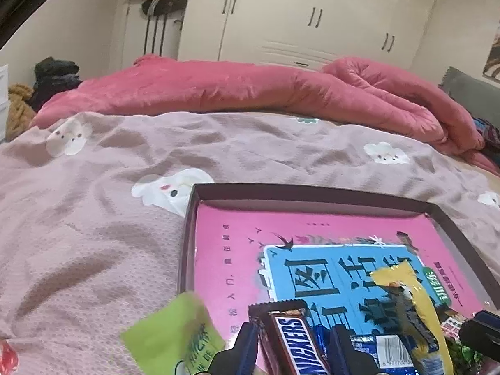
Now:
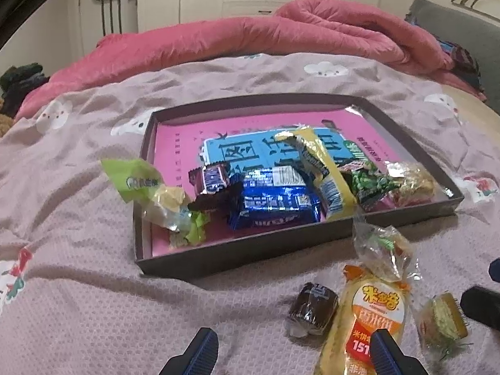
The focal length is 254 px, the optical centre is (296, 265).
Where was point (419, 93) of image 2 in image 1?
[469, 189]
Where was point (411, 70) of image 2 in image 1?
[447, 150]
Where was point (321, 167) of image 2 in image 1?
[430, 338]
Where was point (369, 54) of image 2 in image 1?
[414, 131]
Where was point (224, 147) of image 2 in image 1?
[292, 265]
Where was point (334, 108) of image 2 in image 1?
[408, 215]
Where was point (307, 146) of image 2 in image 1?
[416, 306]
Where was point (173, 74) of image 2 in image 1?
[217, 124]
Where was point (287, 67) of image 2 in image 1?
[349, 145]
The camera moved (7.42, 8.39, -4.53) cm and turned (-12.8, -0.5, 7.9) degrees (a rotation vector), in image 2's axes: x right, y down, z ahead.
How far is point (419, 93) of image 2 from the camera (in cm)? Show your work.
In image 1: (469, 189)
Lens distortion: too large to triangulate
Depth ≈ 43.9 cm
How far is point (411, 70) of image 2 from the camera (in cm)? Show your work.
In image 1: (447, 150)
Lens distortion: too large to triangulate
Depth ≈ 77.1 cm
